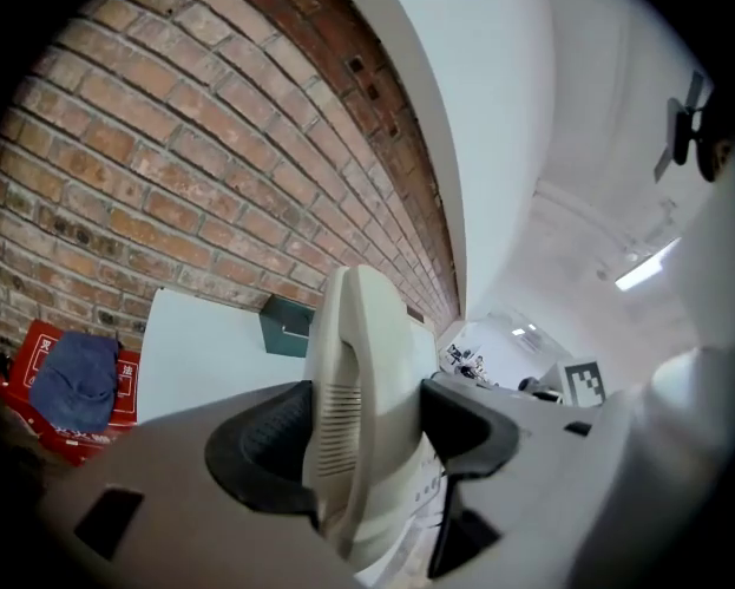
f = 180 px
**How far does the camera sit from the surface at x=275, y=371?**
34.8 centimeters

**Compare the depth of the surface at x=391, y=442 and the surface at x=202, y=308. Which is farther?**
The surface at x=202, y=308

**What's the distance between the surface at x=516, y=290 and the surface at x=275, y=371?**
357.4 centimeters

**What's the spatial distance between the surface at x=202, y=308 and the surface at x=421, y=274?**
97.0 centimeters

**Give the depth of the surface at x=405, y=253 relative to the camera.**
76.3 centimeters

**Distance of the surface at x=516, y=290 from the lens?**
257.8 centimeters

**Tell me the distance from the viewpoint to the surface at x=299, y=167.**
32.0 centimeters

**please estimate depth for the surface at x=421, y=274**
99.1 centimeters

